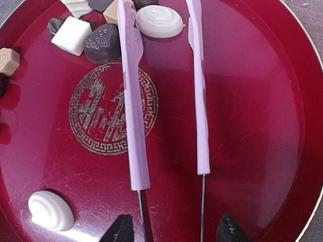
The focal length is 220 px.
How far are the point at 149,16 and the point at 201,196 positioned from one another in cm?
13.3

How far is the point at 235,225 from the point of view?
78 millimetres

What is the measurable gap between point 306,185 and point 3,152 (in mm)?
237

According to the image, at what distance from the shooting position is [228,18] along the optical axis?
15.9cm

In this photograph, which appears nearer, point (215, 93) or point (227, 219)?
point (227, 219)

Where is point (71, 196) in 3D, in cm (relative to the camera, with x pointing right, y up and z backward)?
(-6.5, -5.6, -14.6)

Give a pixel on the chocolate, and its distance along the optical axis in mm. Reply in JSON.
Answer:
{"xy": [102, 42], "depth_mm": 150}

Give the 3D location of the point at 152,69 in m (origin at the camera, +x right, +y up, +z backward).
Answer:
(-0.006, 0.038, -0.158)

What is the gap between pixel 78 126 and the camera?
0.156 metres

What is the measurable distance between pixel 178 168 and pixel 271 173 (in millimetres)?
62

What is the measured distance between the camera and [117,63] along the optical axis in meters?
0.163

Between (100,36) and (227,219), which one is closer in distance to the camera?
(227,219)

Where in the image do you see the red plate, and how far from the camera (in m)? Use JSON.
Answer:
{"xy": [258, 115], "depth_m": 0.140}

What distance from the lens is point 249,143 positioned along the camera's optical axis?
0.450 feet

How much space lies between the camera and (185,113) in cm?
14.8

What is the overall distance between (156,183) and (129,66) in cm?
7.5

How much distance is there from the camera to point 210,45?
15.6cm

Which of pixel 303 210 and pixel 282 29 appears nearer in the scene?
pixel 303 210

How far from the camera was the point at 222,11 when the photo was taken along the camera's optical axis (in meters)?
0.161
